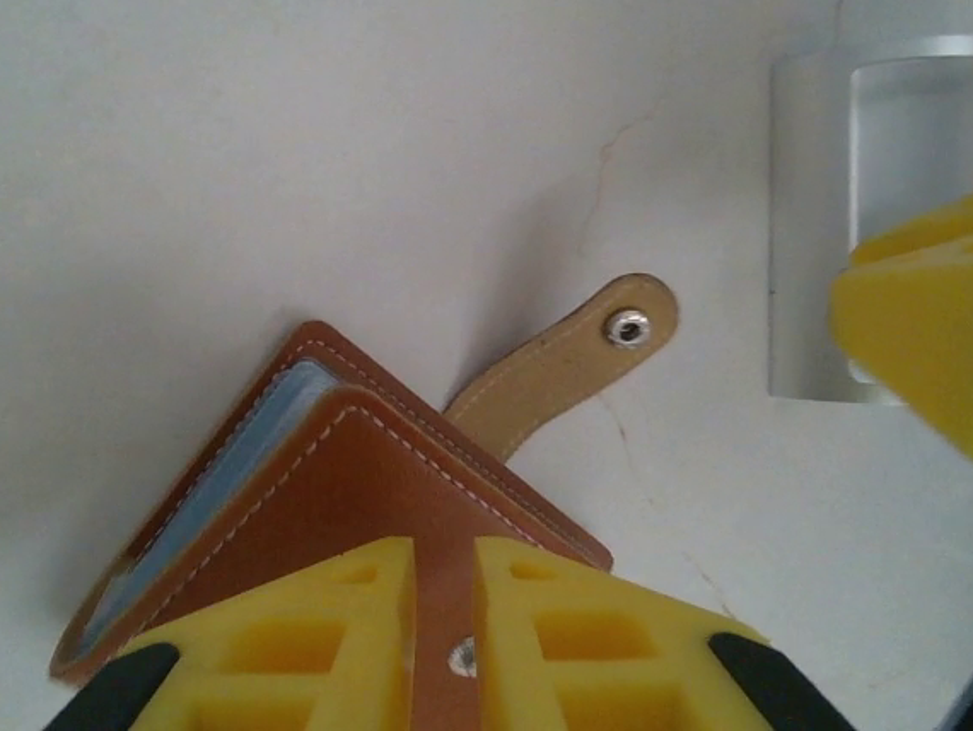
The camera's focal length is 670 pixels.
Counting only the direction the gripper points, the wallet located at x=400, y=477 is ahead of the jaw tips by 0.011 metres.
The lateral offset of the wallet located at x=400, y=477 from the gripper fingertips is 0.006 metres to the left.
